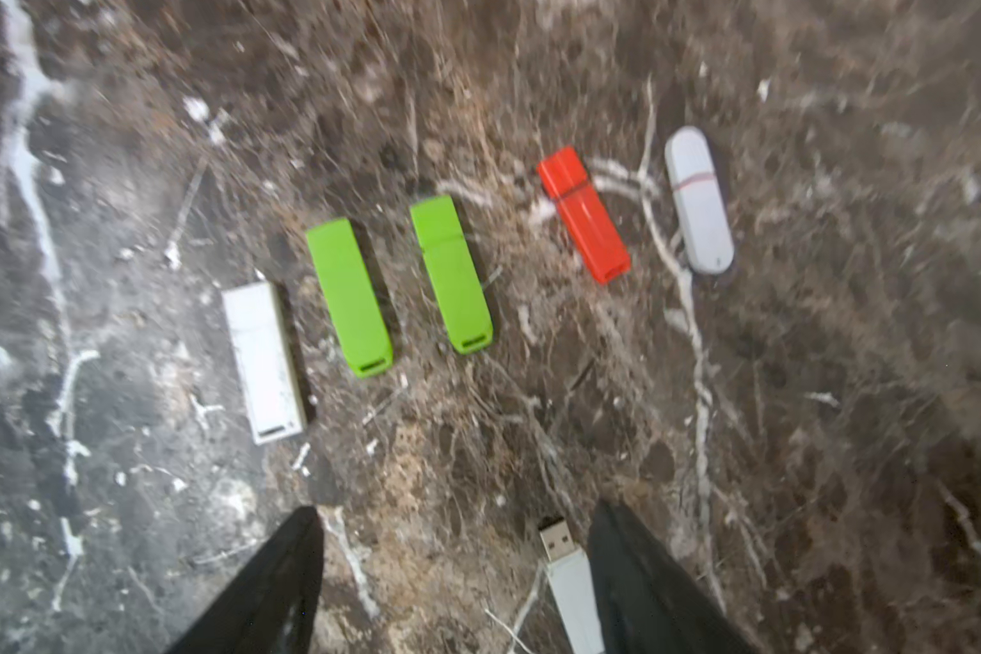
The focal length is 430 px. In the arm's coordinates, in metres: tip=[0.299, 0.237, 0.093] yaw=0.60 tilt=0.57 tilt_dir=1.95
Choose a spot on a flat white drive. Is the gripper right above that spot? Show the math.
Flat white drive: pixel (265, 363)
Going straight down, the gripper lands at: (433, 432)
Offset right in the image ≈ -0.065 m
Offset up in the image ≈ 0.027 m
Image right, in the arm's axes = (cos(yaw), sin(yaw)) = (cos(0.60), sin(0.60)) = (0.825, 0.565)
Image up, in the arm's axes = (-sin(yaw), cos(yaw)) = (-0.565, 0.825)
Move = offset right · image right + offset up · image up = -0.065 · (0.825, 0.565) + 0.027 · (-0.565, 0.825) = (-0.069, -0.014) m
New position = tip + move = (0.299, 0.237) + (-0.069, -0.014) = (0.230, 0.223) m
Distance to move = √((-0.069)² + (-0.014)²) = 0.070 m
Lined up (within 0.02 m)? 0.070 ≥ 0.02, so no
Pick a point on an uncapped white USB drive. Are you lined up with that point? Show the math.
Uncapped white USB drive: pixel (570, 586)
Going straight down, the gripper lands at: (433, 432)
Offset right in the image ≈ 0.055 m
Offset up in the image ≈ -0.057 m
Image right, in the arm's axes = (cos(yaw), sin(yaw)) = (cos(0.60), sin(0.60)) = (0.825, 0.565)
Image up, in the arm's axes = (-sin(yaw), cos(yaw)) = (-0.565, 0.825)
Move = offset right · image right + offset up · image up = 0.055 · (0.825, 0.565) + (-0.057) · (-0.565, 0.825) = (0.078, -0.016) m
New position = tip + move = (0.299, 0.237) + (0.078, -0.016) = (0.377, 0.221) m
Distance to move = √(0.078² + (-0.016)²) = 0.080 m
Lined up (within 0.02 m)? 0.080 ≥ 0.02, so no
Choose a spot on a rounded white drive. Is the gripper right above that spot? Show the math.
Rounded white drive: pixel (701, 200)
Going straight down, the gripper lands at: (433, 432)
Offset right in the image ≈ 0.115 m
Offset up in the image ≈ 0.091 m
Image right, in the arm's axes = (cos(yaw), sin(yaw)) = (cos(0.60), sin(0.60)) = (0.825, 0.565)
Image up, in the arm's axes = (-sin(yaw), cos(yaw)) = (-0.565, 0.825)
Move = offset right · image right + offset up · image up = 0.115 · (0.825, 0.565) + 0.091 · (-0.565, 0.825) = (0.043, 0.140) m
New position = tip + move = (0.299, 0.237) + (0.043, 0.140) = (0.342, 0.377) m
Distance to move = √(0.043² + 0.140²) = 0.146 m
Lined up (within 0.02 m)? 0.146 ≥ 0.02, so no
